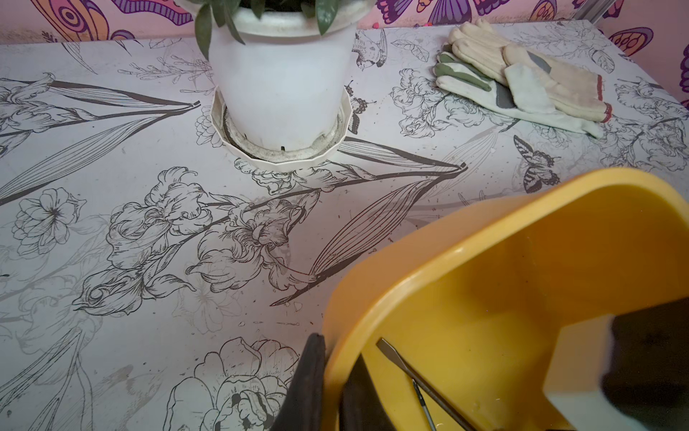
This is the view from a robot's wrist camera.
Need the farther of the surface at (202, 235) and the surface at (542, 77) from the camera. Tell me briefly. The surface at (542, 77) lies farther out.
I need to know which of the surface at (336, 387) and the surface at (441, 133) is farther from the camera. Tell me briefly. The surface at (441, 133) is the farther one.
please estimate depth for the surface at (117, 52)
Tell me briefly. Roughly 32.6 centimetres.
